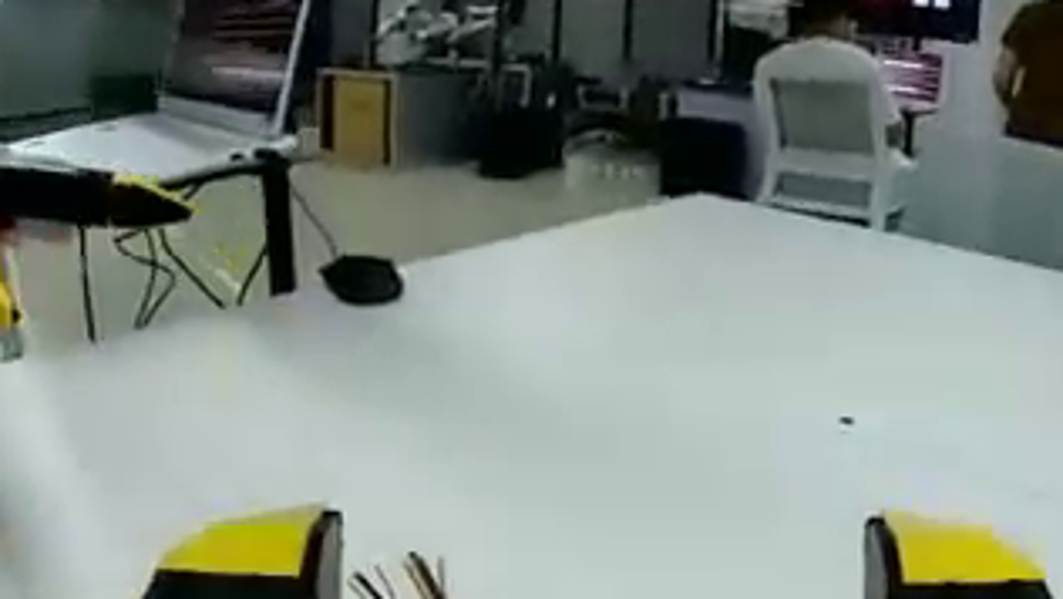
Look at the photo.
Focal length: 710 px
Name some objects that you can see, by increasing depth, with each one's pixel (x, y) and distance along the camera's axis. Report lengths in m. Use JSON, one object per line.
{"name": "black computer mouse", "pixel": [354, 280], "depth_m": 0.666}
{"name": "white office chair", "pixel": [825, 143], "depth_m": 2.478}

